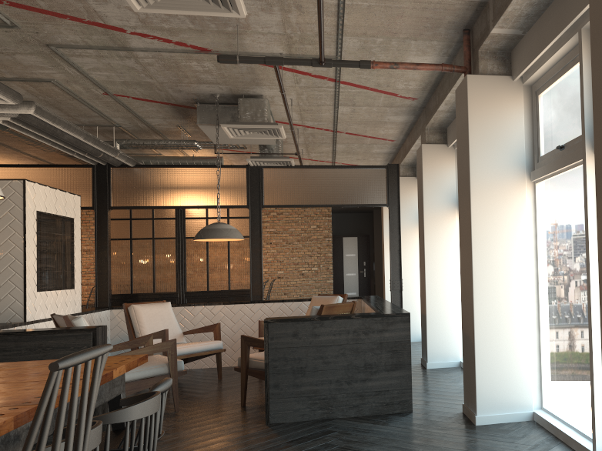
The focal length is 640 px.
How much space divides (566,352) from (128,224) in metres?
7.94

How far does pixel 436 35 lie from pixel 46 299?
4.52 metres

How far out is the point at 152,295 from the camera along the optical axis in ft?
34.9

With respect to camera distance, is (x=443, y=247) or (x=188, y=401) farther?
(x=443, y=247)

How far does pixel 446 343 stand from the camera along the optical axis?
7.40 metres

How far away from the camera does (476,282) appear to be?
468 cm

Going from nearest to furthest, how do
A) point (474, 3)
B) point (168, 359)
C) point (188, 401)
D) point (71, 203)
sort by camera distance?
point (474, 3)
point (168, 359)
point (188, 401)
point (71, 203)

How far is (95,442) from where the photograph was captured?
2249mm

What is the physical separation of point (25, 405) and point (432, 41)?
4.13m

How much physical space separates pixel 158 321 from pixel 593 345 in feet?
18.2

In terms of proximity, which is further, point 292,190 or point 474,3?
point 292,190

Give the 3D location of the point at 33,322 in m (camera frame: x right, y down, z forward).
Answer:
(-2.35, 0.90, 6.73)

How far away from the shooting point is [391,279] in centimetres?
943

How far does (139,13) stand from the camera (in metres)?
5.15

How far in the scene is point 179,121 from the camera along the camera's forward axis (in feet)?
28.4

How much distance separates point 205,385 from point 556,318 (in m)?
4.29

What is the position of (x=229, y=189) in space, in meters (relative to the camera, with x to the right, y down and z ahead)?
(-0.95, -0.50, 9.66)

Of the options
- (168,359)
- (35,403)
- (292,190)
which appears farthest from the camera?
(292,190)

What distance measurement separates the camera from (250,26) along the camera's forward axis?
17.3ft

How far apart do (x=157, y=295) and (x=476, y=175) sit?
6952 millimetres

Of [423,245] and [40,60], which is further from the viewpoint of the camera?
[423,245]

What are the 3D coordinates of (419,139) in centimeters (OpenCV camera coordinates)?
(152, -113, 833)

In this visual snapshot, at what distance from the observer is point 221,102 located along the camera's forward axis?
7.66m
